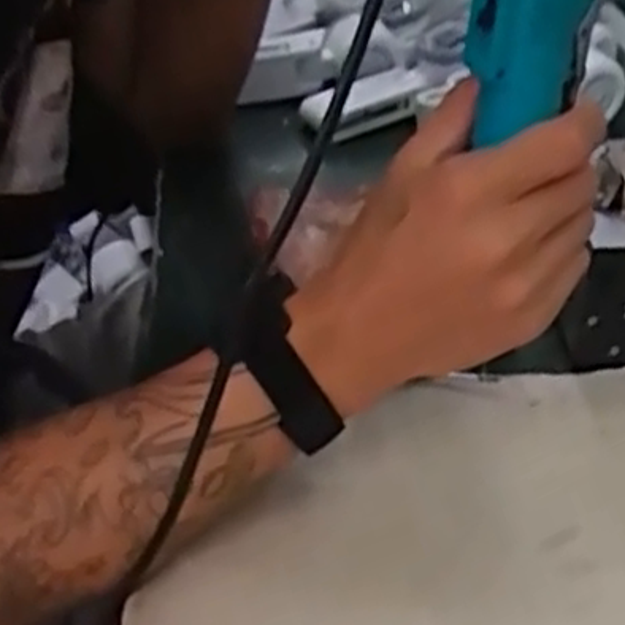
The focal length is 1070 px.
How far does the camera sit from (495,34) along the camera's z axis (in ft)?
1.345

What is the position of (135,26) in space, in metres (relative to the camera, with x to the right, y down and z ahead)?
(-0.109, -0.177, 0.690)

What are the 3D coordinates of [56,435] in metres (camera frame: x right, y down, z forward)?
(-0.106, 0.051, 0.446)

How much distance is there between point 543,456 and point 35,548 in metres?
0.246

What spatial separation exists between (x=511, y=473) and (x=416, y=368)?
9.1 centimetres

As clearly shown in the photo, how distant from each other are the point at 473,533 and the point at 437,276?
123 millimetres

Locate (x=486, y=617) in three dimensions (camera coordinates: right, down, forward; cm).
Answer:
(7.4, 13.0, 44.1)

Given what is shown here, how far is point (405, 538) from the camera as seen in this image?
471 millimetres

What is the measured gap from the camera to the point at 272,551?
1.528 feet

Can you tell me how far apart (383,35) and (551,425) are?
0.379 meters

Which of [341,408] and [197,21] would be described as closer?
[341,408]

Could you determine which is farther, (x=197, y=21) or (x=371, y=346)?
(x=197, y=21)

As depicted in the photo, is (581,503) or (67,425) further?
(581,503)

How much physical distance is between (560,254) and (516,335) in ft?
0.126

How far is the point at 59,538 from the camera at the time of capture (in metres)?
0.434

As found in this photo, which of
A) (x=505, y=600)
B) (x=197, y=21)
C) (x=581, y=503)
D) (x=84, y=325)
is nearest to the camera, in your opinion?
(x=505, y=600)

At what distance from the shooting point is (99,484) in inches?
17.36

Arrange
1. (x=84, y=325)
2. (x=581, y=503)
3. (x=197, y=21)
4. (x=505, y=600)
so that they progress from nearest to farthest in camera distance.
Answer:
(x=505, y=600) → (x=581, y=503) → (x=197, y=21) → (x=84, y=325)

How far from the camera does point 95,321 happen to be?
0.784 metres

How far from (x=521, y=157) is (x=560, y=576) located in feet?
0.618

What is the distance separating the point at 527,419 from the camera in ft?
1.793

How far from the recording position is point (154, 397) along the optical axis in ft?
1.498

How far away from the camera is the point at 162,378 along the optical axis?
0.460 meters
